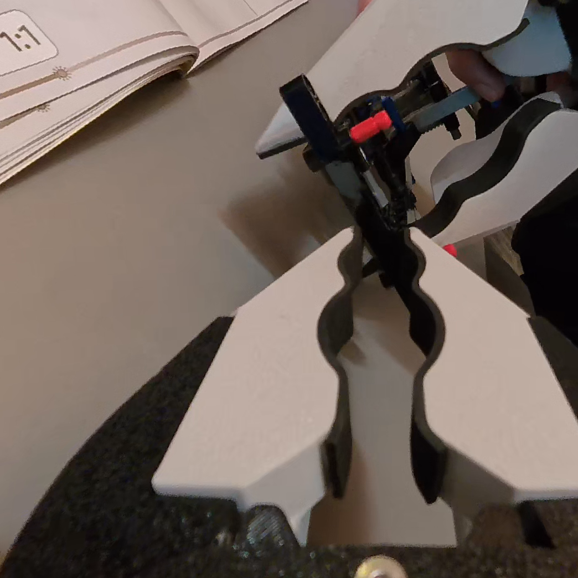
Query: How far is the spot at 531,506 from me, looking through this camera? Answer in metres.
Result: 0.057 m
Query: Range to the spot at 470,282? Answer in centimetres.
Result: 10.0 cm
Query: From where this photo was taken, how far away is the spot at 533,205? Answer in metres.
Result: 0.150 m
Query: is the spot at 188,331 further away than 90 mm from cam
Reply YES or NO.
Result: YES
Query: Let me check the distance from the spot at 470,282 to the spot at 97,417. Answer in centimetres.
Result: 9.7 cm
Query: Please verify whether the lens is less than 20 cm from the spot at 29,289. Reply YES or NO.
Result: YES
